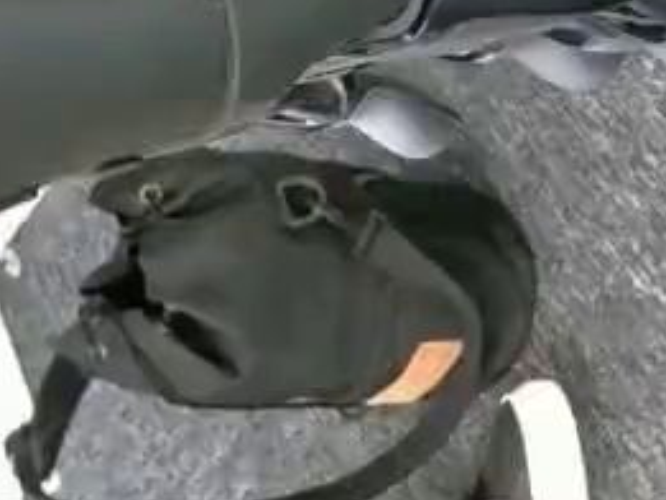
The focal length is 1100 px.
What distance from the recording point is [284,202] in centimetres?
122.9

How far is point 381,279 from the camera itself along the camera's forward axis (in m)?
1.354

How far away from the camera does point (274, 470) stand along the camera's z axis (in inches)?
75.19

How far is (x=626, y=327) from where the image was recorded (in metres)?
1.713

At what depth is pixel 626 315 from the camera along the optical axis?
1.713m

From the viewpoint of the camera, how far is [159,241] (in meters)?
1.189

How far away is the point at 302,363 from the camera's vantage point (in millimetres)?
1295

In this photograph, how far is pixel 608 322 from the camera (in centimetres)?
173.8
